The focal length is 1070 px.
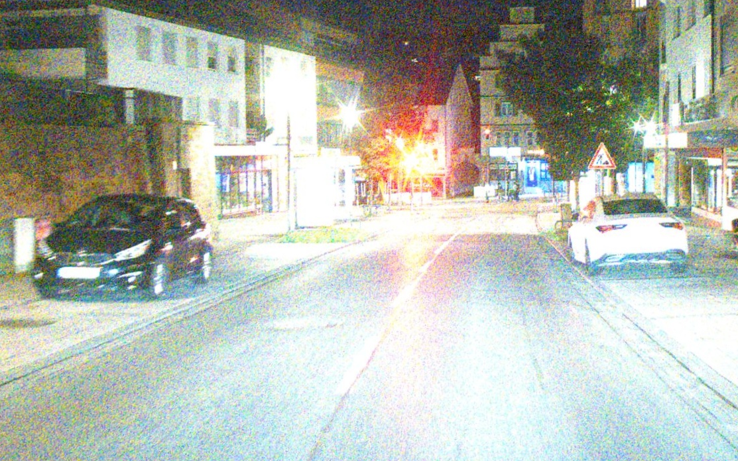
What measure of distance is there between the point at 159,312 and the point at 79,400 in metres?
6.27

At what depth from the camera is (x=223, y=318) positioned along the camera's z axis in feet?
46.5

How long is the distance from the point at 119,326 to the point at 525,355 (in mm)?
5458

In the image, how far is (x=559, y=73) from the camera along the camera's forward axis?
109 ft

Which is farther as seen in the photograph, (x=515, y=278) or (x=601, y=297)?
(x=515, y=278)

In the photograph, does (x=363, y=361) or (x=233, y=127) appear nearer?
(x=363, y=361)

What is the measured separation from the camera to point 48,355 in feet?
36.2

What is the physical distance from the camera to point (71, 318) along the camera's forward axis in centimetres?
1410

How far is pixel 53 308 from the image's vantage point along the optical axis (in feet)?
49.7

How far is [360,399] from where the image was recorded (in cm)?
812

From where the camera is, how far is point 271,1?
245 ft

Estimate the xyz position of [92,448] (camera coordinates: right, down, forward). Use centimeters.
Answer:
(-168, 127, 680)

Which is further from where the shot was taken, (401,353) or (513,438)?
(401,353)

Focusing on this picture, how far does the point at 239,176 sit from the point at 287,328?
41.4 m

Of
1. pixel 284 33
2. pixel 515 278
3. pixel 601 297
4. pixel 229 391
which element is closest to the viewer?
pixel 229 391

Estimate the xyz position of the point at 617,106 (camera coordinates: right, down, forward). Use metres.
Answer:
(8.08, -3.83, 34.16)

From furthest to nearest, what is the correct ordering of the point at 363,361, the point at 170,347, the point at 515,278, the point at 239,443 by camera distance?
the point at 515,278 → the point at 170,347 → the point at 363,361 → the point at 239,443

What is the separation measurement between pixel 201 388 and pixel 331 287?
9.48m

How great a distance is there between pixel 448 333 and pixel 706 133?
19818 mm

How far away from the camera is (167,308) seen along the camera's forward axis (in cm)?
1533

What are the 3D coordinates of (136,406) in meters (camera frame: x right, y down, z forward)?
(-1.71, 1.25, 8.20)

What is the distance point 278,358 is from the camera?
1027 cm

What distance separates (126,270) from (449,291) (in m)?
4.99
